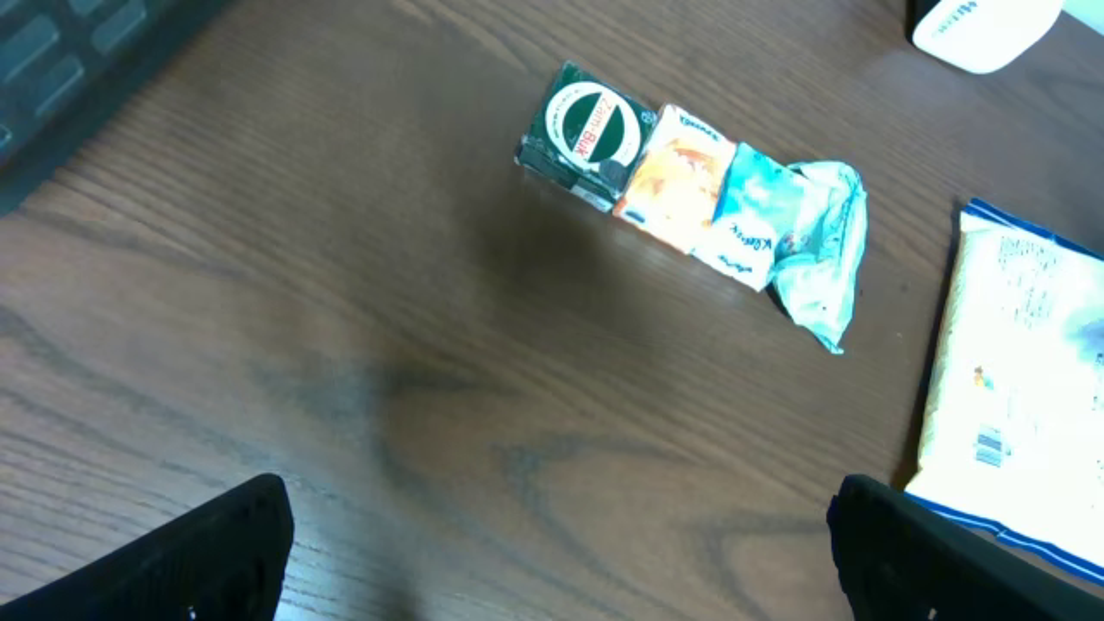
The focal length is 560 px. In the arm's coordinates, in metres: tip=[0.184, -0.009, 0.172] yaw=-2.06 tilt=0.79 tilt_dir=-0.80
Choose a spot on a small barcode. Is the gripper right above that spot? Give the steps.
Small barcode: pixel (991, 447)
Spot straight below the gripper: (438, 486)
Offset right in the picture ~ 0.336 m
Offset up in the picture ~ 0.022 m
Picture right, in the arm's axes = (cos(yaw), sin(yaw)) = (cos(-2.06), sin(-2.06)) = (-0.470, -0.883)
Picture up, in the arm's axes = (-sin(yaw), cos(yaw)) = (0.883, -0.470)
Move = offset right * picture right + offset up * picture up = 0.336 * (-0.470, -0.883) + 0.022 * (0.883, -0.470) = (-0.138, -0.307) m
New position = tip + move = (0.184, -0.009) + (-0.138, -0.307) = (0.046, -0.316) m
Length of the move = sqrt((-0.138)**2 + (-0.307)**2) = 0.337 m
Lined up (within 0.02 m)? 0.337 >= 0.02, so no
